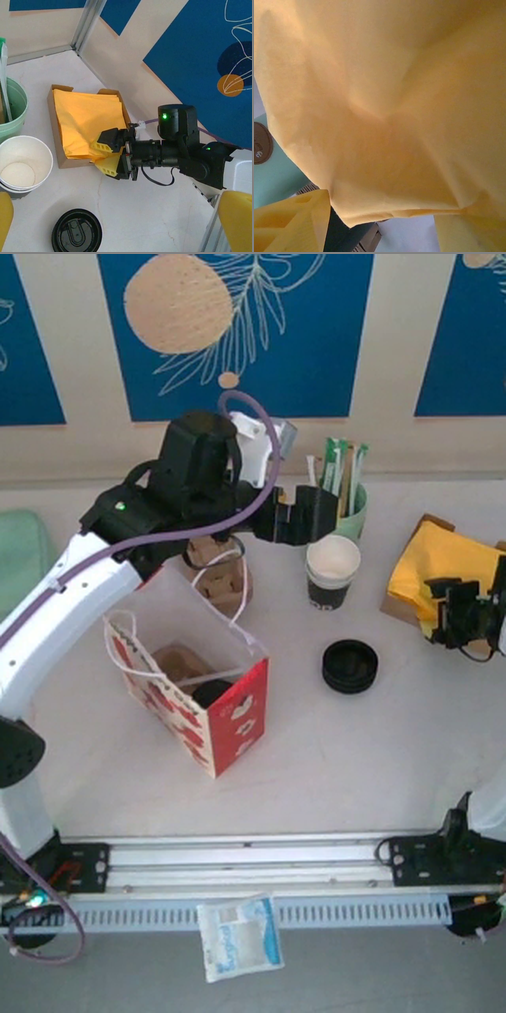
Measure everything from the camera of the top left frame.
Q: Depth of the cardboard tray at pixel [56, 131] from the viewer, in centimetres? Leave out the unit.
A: 47.2
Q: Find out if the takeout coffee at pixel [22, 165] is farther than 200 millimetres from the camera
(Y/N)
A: Y
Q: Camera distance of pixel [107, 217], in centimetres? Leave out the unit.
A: 46.5
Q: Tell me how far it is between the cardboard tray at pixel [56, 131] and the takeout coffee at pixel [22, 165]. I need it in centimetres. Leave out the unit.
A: 11.5
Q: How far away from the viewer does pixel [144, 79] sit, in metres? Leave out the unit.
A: 0.684
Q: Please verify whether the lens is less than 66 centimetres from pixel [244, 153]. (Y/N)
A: Y
